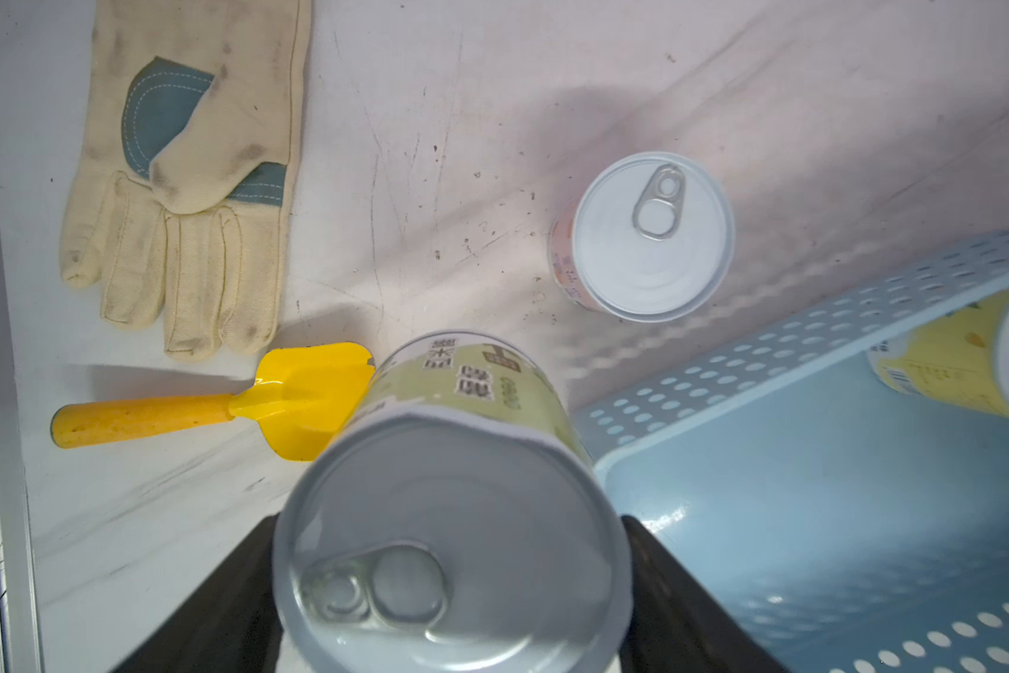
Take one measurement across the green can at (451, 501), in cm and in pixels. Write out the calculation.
Actual span ≈ 6.5 cm
Edges: (287, 501), (608, 501)
Apparent span = 608 − 287 = 321 px
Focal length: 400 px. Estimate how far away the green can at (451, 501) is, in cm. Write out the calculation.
Depth = focal length × actual span ÷ apparent span = 400 × 6.5 ÷ 321 = 8.1 cm
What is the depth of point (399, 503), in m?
0.08
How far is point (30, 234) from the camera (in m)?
0.27
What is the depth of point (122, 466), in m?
0.27
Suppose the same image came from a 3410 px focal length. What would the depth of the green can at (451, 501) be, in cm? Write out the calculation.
Depth = focal length × actual span ÷ apparent span = 3410 × 6.5 ÷ 321 = 69.0 cm
